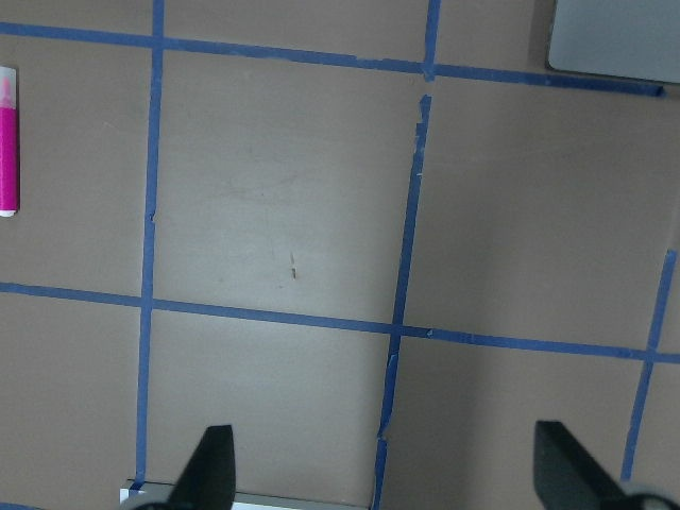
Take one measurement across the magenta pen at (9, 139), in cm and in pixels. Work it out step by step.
Physical span ≈ 13.3 cm
Edges: (9, 68), (9, 216)
Span in the image = 216 − 68 = 148 px
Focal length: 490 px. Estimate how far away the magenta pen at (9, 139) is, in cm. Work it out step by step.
Distance = focal length × physical span ÷ span in the image = 490 × 13.3 ÷ 148 = 44.0 cm
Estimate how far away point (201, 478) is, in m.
0.116
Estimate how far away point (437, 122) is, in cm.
43.9
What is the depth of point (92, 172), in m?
0.456
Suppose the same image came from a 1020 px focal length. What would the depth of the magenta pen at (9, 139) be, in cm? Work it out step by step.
Distance = focal length × physical span ÷ span in the image = 1020 × 13.3 ÷ 148 = 91.7 cm
